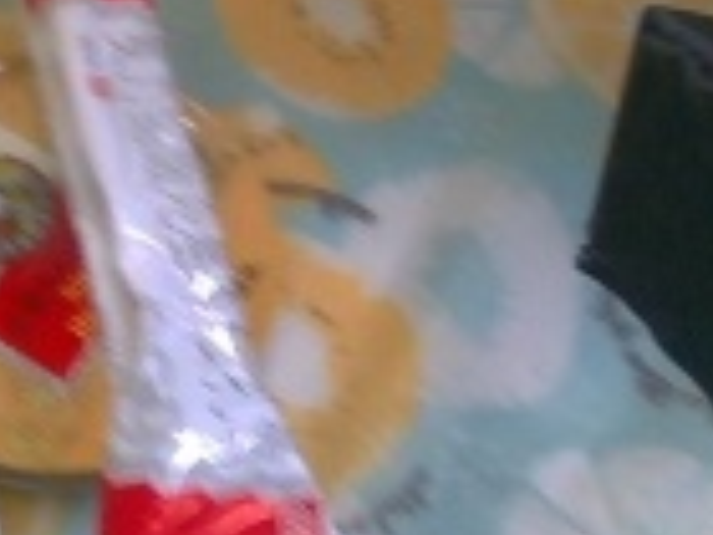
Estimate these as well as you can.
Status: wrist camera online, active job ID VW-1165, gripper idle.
Assess if the red-and-white sachet located at column 150, row 318 is at a larger distance from the camera than the surface at column 659, row 231. Reply YES or NO.
Answer: YES
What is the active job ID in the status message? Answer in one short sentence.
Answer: The active job ID is VW-1165.
What's nearer the camera in this picture, the surface at column 491, row 267 or the surface at column 196, row 242?
Answer: The surface at column 196, row 242
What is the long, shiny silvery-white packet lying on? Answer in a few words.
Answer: On a patterned surface
Report the point-to-point distance between the red-and-white sachet located at column 150, row 318 and the surface at column 659, row 48.
Answer: About 0.077 m
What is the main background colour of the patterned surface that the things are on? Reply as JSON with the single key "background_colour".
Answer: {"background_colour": "light blue"}
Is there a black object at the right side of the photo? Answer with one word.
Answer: Yes
Estimate the true distance between the surface at column 659, row 231 and the surface at column 338, row 354.
Answer: About 0.108 m
